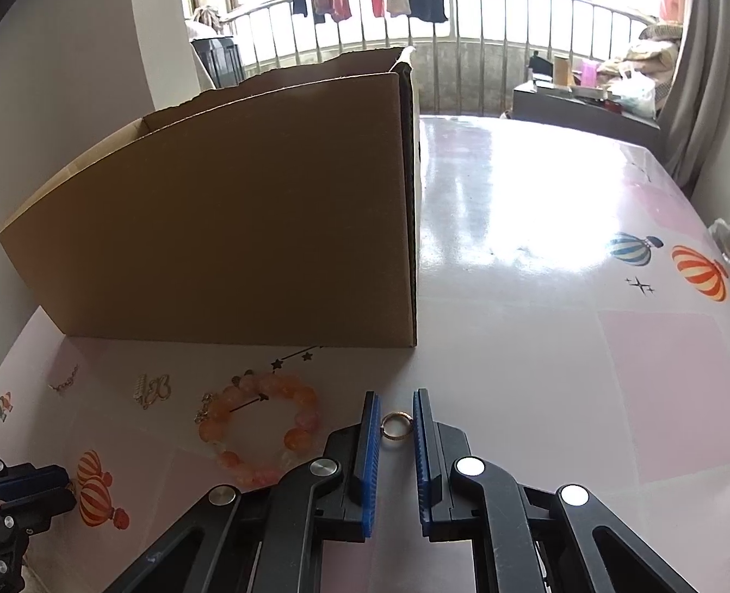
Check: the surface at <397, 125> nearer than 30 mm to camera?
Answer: No
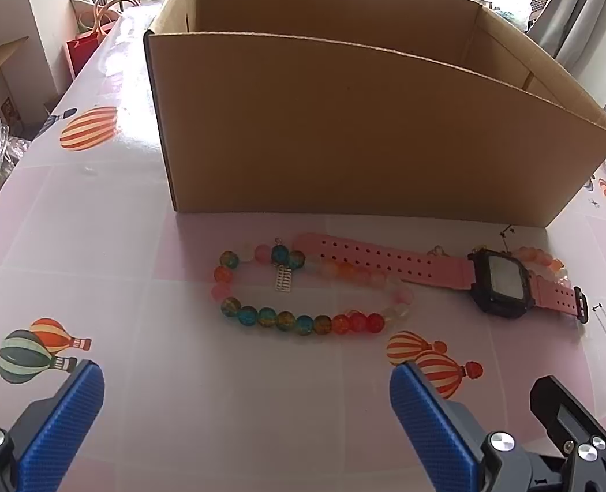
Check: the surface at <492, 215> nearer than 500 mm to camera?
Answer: Yes
